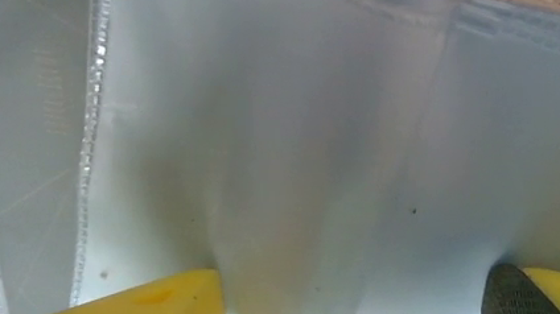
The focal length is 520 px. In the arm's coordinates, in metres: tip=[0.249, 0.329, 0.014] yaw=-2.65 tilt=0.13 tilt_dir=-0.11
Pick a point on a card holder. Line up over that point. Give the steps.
Card holder: pixel (271, 108)
Where the gripper would land: (367, 286)
Offset right in the picture: about -0.015 m
Offset up in the picture: about 0.036 m
Picture right, in the arm's axes = (cos(yaw), sin(yaw)) = (cos(-2.65), sin(-2.65)) = (-0.882, -0.472)
Picture up, in the arm's axes = (-sin(yaw), cos(yaw)) = (0.472, -0.882)
Move = offset right * picture right + offset up * picture up = -0.015 * (-0.882, -0.472) + 0.036 * (0.472, -0.882) = (0.030, -0.025) m
New position = tip + move = (0.249, 0.329) + (0.030, -0.025) = (0.279, 0.304) m
Length of the move = sqrt(0.030^2 + (-0.025)^2) = 0.039 m
Lined up before moving (within 0.02 m)? 0.039 >= 0.02, so no
